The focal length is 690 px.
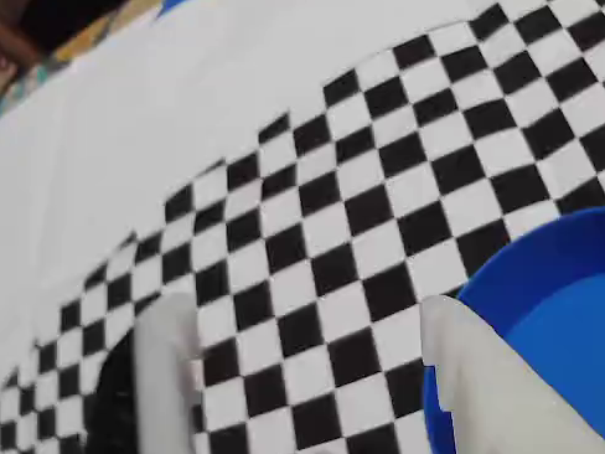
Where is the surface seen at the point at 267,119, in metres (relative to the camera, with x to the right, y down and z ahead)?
(-0.018, -0.055, 0.347)

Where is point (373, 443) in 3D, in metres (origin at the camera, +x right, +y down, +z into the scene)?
(0.023, 0.075, 0.224)

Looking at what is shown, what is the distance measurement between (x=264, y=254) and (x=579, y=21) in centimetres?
17.4

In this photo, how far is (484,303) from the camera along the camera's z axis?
19.6 cm

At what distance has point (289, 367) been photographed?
0.854 ft

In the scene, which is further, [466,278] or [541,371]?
[466,278]

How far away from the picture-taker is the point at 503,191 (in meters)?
0.248

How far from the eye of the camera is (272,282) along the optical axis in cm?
28.7

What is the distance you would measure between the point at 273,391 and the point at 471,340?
16.8 centimetres

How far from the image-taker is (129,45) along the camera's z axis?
482 mm

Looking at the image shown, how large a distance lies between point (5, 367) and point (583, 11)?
37.3 cm

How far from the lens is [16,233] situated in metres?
0.435

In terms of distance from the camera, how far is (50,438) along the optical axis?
31.5 centimetres

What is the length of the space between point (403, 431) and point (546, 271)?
2.85 inches

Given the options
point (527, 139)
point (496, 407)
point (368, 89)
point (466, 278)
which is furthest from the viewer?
point (368, 89)

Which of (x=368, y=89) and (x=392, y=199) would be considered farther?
(x=368, y=89)

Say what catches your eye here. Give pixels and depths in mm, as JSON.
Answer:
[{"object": "box", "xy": [563, 319], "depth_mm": 207}]

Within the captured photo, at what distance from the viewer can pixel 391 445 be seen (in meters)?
0.220
